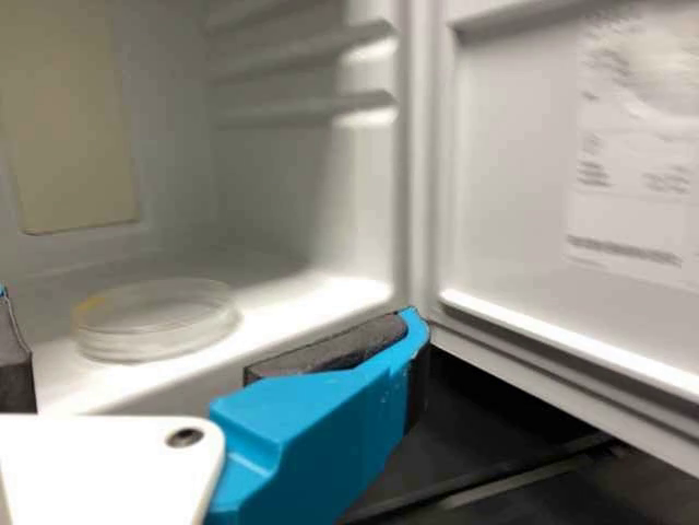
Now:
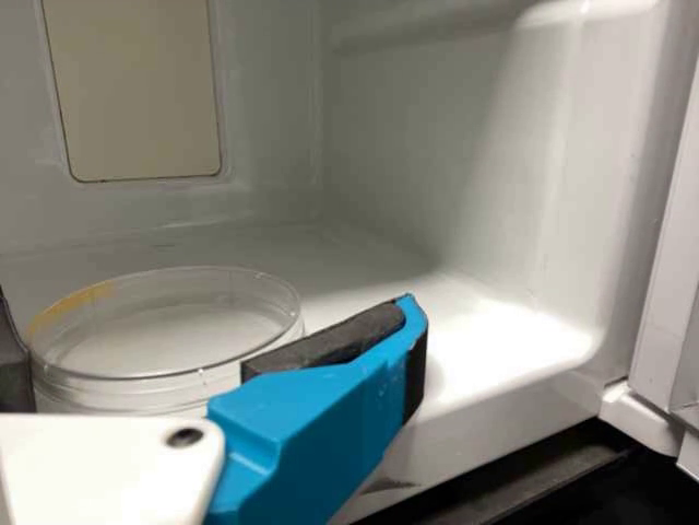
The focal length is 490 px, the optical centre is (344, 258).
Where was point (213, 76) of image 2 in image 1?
[129, 147]
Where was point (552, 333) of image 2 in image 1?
[370, 289]
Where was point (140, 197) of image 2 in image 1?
[76, 241]
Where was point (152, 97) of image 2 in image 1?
[83, 166]
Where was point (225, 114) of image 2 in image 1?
[140, 174]
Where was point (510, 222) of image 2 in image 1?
[343, 232]
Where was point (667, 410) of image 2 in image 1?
[426, 318]
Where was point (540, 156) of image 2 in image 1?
[352, 195]
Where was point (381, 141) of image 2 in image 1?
[261, 188]
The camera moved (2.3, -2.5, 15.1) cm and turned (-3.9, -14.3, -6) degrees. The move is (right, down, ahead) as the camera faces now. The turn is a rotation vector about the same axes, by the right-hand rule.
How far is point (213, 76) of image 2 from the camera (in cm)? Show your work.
In image 1: (129, 147)
Lens distortion: small
Corrected for the turn = (129, 147) rotated by (3.9, 14.3, 6) degrees = (274, 106)
Parallax in x = 274 − 213 = 61 px
Pixels from centre = 274 − 344 = -70 px
Depth = (focal length × move right − pixels from centre × move ahead) / parallax = (490 × 2.3 − (-70) × 15.1) / 61 = (1127 − (-1057)) / 61 = 2184 / 61 = 35.8 cm
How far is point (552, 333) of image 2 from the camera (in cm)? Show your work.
In image 1: (370, 289)
Lens distortion: small
Corrected for the turn = (370, 289) rotated by (3.9, 14.3, 6) degrees = (495, 265)
Parallax in y = 265 − 333 = -68 px
Pixels from centre = 265 − 258 = 7 px
Depth = (focal length × move down − pixels from centre × move ahead) / parallax = (490 × (-2.5) − 7 × 15.1) / (-68) = (-1225 − 105.7) / (-68) = -1330.7 / (-68) = 19.6 cm
